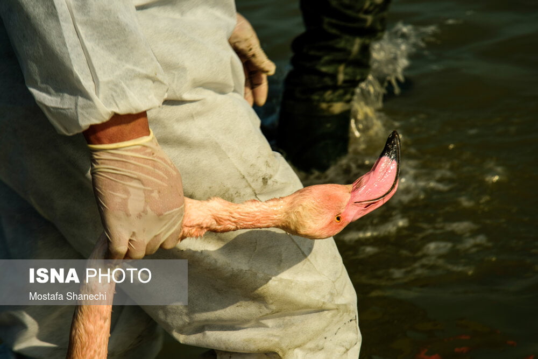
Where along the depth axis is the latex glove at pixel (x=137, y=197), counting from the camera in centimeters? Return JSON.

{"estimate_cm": 91.7}

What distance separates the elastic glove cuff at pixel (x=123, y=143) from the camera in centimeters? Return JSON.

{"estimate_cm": 91.1}

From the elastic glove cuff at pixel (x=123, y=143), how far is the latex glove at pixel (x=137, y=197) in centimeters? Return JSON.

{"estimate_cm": 5.8}

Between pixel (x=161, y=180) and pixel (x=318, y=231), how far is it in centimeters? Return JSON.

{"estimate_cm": 19.0}

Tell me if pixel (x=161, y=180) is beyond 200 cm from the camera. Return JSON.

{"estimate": false}

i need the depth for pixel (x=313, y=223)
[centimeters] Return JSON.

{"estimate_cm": 98.5}

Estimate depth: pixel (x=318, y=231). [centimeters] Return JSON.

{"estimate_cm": 99.1}

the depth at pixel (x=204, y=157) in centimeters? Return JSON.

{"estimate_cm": 103.3}

